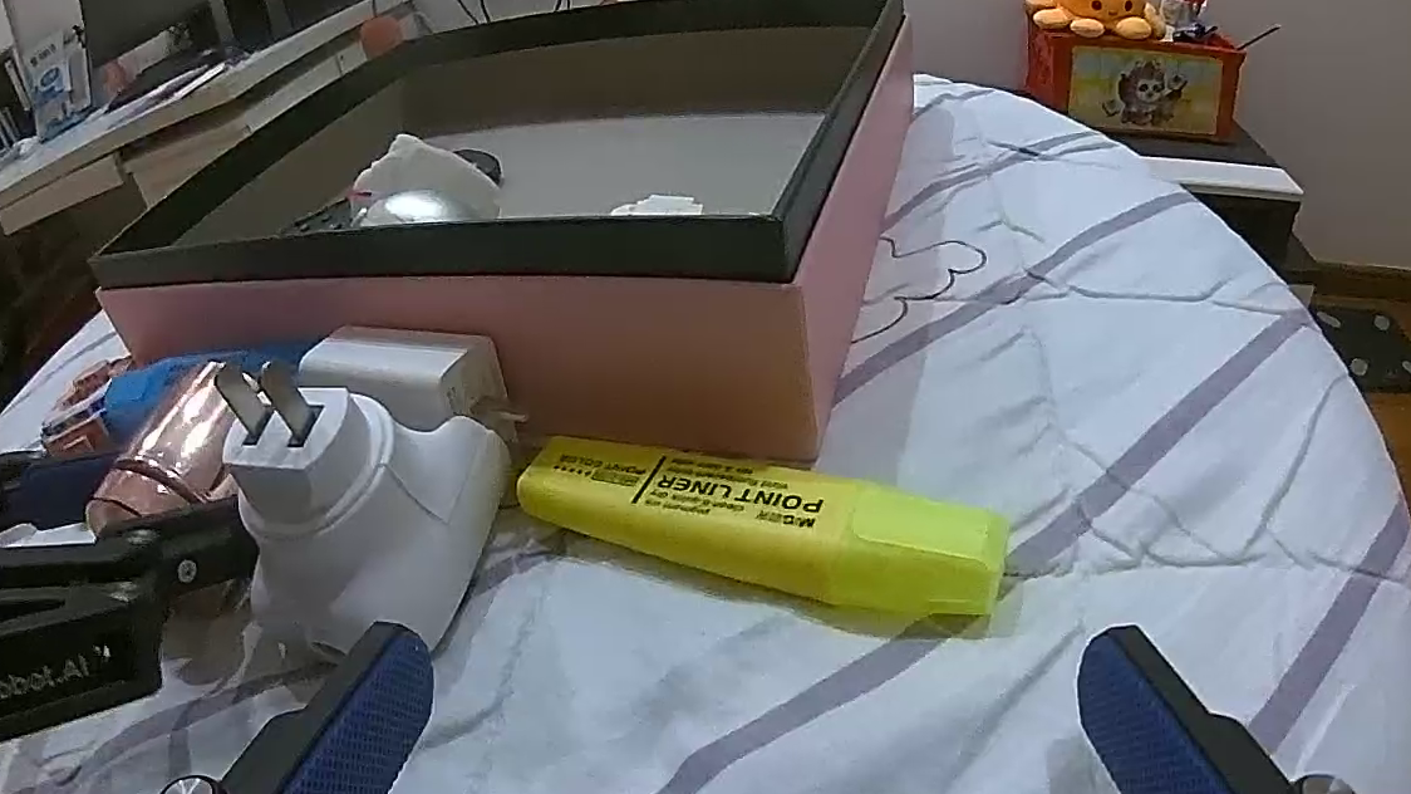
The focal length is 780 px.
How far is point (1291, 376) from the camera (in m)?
0.168
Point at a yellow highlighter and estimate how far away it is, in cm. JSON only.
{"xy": [844, 542], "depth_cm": 13.6}
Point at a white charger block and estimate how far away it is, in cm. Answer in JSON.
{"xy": [370, 519], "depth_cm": 12.9}
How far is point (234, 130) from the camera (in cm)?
85.0
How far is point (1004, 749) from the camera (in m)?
0.113
